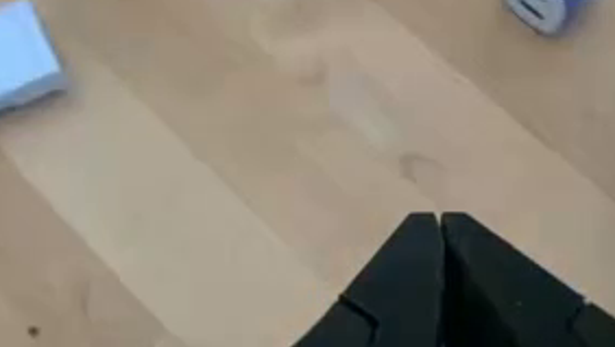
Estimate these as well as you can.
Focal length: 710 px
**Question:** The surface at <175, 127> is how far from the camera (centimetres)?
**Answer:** 26.5

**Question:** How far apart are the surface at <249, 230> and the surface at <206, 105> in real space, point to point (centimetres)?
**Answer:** 5.1

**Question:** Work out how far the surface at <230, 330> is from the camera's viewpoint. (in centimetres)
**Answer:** 24.0

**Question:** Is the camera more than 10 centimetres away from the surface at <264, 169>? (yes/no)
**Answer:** Yes

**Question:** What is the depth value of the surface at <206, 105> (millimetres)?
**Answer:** 268

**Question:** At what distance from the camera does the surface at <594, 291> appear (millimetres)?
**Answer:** 245

